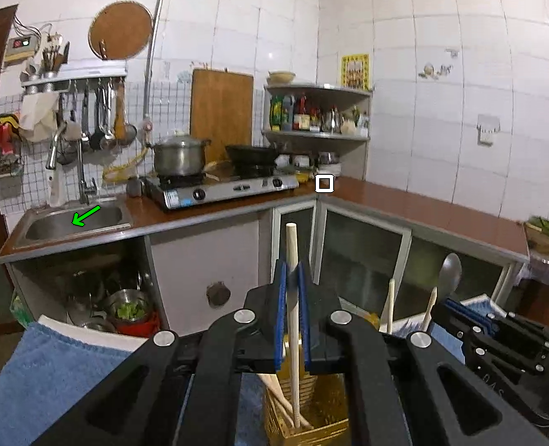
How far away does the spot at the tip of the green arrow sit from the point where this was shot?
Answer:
Seen from the camera, the spot at the tip of the green arrow lies at a depth of 801 mm.
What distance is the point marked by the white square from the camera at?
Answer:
The distance between the lens and the point marked by the white square is 1628 mm.
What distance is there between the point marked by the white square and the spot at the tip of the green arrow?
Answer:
The real-world distance between the point marked by the white square and the spot at the tip of the green arrow is approximately 1420 mm.
